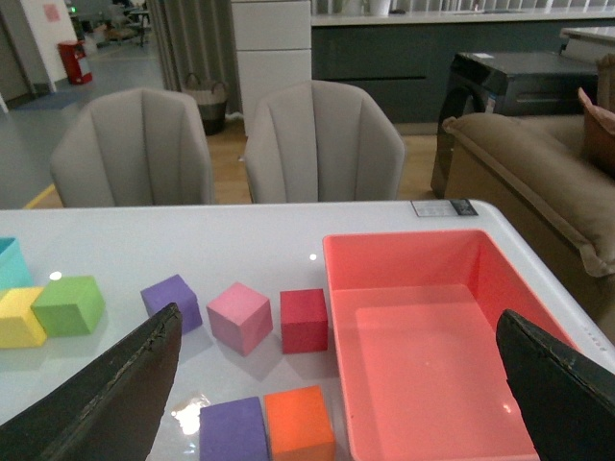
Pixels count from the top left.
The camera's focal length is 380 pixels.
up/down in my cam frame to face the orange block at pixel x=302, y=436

In the picture, down.

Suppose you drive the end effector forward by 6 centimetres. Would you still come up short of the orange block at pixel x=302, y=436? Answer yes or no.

Yes.

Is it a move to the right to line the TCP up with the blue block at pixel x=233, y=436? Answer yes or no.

No.

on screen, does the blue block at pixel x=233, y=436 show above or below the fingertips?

In the 2D image, the blue block at pixel x=233, y=436 is below the fingertips.

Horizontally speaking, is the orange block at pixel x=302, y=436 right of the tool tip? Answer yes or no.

No.

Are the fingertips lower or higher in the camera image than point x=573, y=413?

In the camera image, the fingertips appear higher than point x=573, y=413.

